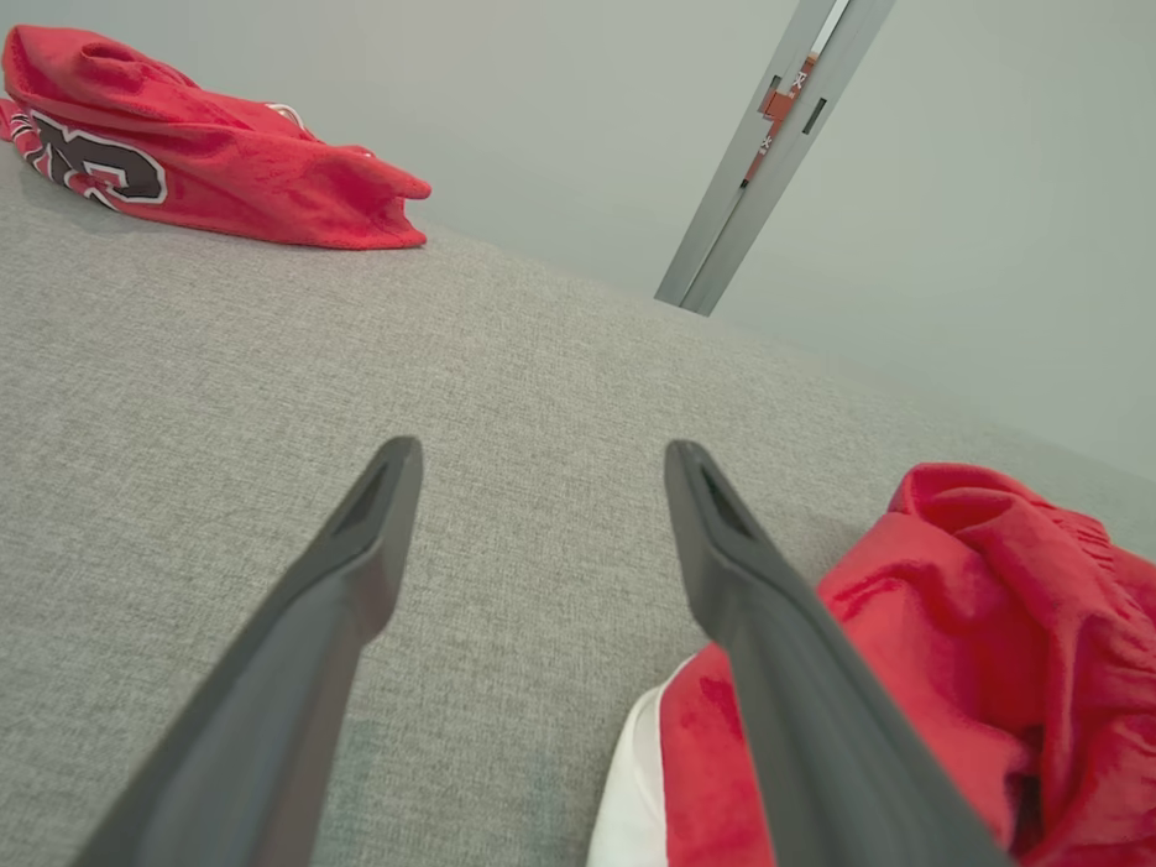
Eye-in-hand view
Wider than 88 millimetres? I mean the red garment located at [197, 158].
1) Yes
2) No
2
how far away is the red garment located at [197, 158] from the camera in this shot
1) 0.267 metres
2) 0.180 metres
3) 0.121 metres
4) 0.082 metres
1
